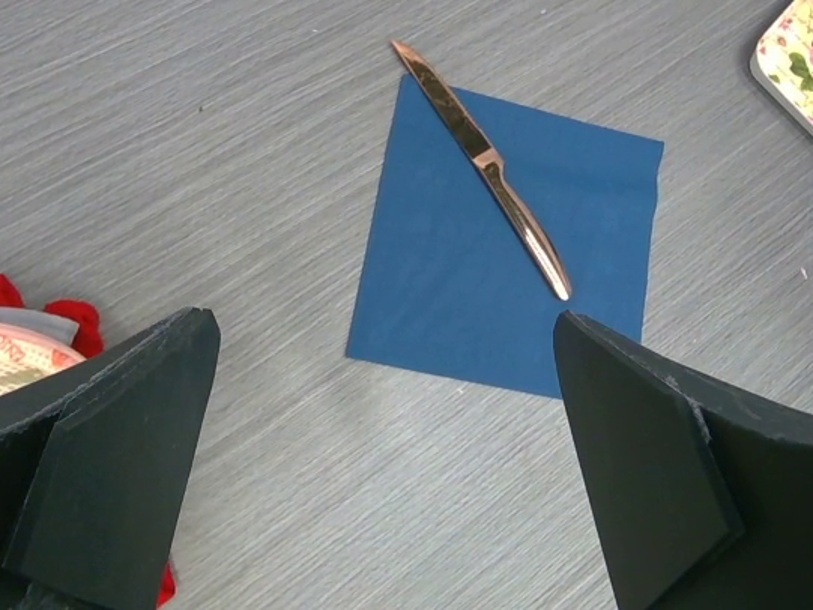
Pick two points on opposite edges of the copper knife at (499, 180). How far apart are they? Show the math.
Actual span ≈ 20.3 cm
Opposite edges: (412, 48), (571, 290)
Apparent span = √((571 − 412)² + (290 − 48)²) = 290 px
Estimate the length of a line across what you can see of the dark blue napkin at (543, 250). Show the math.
Actual span ≈ 19.9 cm
Opposite edges: (374, 216), (647, 271)
Apparent span = √((647 − 374)² + (271 − 216)²) = 278 px
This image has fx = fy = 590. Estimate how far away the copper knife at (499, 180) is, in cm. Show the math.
Depth = focal length × actual span / apparent span = 590 × 20.3 / 290 = 41.3 cm
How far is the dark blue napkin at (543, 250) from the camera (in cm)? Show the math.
Depth = focal length × actual span / apparent span = 590 × 19.9 / 278 = 42.2 cm
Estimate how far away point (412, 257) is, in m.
0.39
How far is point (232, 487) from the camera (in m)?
0.35
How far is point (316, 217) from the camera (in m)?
0.39
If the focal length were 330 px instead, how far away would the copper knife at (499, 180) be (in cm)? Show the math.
Depth = focal length × actual span / apparent span = 330 × 20.3 / 290 = 23.1 cm
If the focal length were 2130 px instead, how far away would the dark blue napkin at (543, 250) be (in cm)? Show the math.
Depth = focal length × actual span / apparent span = 2130 × 19.9 / 278 = 152.5 cm
